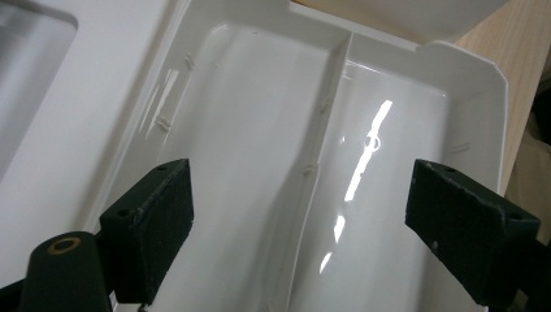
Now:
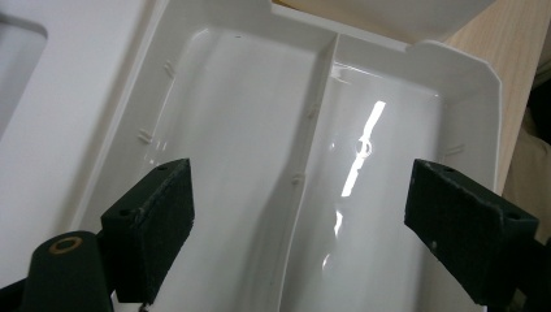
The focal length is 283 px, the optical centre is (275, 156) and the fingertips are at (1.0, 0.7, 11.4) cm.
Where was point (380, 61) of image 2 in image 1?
[390, 60]
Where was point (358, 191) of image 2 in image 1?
[365, 185]
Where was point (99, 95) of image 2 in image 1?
[124, 83]
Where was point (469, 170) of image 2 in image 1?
[474, 168]
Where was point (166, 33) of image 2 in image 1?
[189, 26]
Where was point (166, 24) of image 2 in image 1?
[189, 18]
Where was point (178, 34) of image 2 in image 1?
[199, 29]
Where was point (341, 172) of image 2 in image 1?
[349, 165]
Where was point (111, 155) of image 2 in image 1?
[133, 140]
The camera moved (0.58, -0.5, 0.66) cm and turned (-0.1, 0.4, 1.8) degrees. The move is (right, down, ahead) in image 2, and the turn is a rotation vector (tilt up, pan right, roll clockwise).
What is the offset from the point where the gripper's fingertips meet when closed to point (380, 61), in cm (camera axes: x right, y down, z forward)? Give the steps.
Same point in image 1: (390, 60)
Lens distortion: small
Corrected for the turn = (390, 60) rotated by (0.1, -0.4, -1.8) degrees = (385, 56)
Shift in x = 385 - 380 = 5 px, too small to triangulate
Depth: about 16.0 cm
Right of the camera = (x - centre x) * depth / focal length = (380 - 275) * 16.0 / 283 = 5.9 cm
Down from the camera = (y - centre y) * depth / focal length = (61 - 156) * 16.0 / 283 = -5.4 cm
From the fingertips = (right, down, depth) - fingertips = (5.9, -5.4, 16.0) - (1.0, 0.7, 11.4) = (4.9, -6.1, 4.6) cm
Would the fingertips close on that exact spot? no
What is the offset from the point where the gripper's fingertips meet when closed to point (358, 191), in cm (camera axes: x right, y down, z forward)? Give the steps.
Same point in image 1: (365, 185)
Lens distortion: small
Corrected for the turn = (365, 185) rotated by (0.1, -0.4, -1.8) degrees = (364, 182)
Shift in y = 182 - 191 = -9 px, too small to triangulate
Depth: about 15.5 cm
Right of the camera = (x - centre x) * depth / focal length = (358 - 275) * 15.5 / 283 = 4.5 cm
Down from the camera = (y - centre y) * depth / focal length = (191 - 156) * 15.5 / 283 = 1.9 cm
From the fingertips = (right, down, depth) - fingertips = (4.5, 1.9, 15.5) - (1.0, 0.7, 11.4) = (3.5, 1.2, 4.1) cm
Would the fingertips close on that exact spot? no
